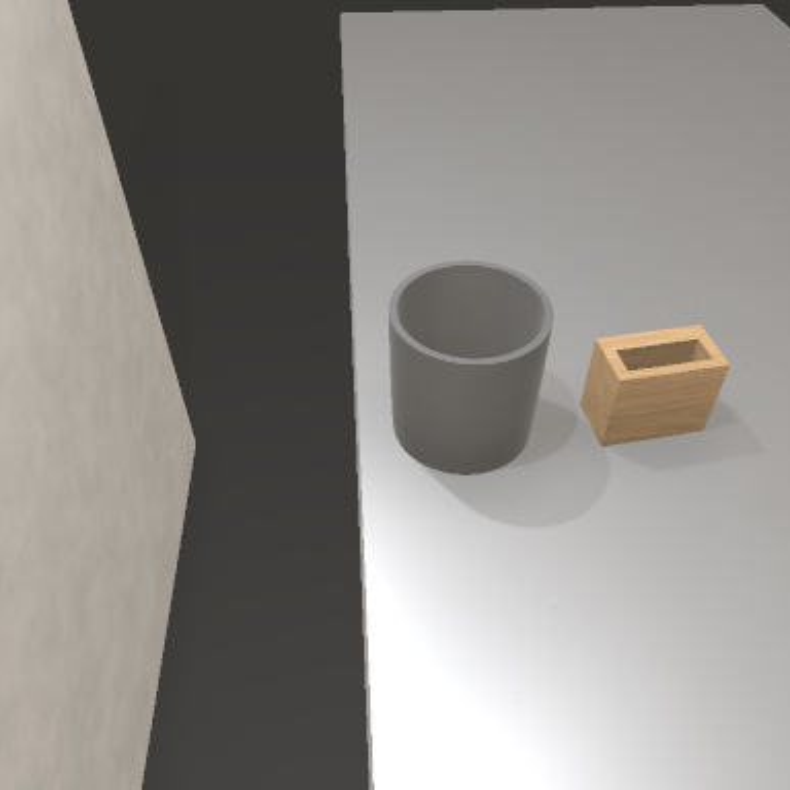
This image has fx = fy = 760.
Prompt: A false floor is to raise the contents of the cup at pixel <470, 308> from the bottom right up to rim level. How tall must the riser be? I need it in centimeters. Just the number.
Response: 8.5

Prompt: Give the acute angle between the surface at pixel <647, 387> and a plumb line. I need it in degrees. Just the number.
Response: 1

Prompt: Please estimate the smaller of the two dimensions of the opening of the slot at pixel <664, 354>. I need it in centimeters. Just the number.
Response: 1.8

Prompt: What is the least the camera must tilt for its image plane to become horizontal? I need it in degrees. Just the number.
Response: 45

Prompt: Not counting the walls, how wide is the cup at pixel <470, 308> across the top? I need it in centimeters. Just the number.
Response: 7.9

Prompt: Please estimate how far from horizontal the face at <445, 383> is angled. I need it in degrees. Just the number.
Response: 90

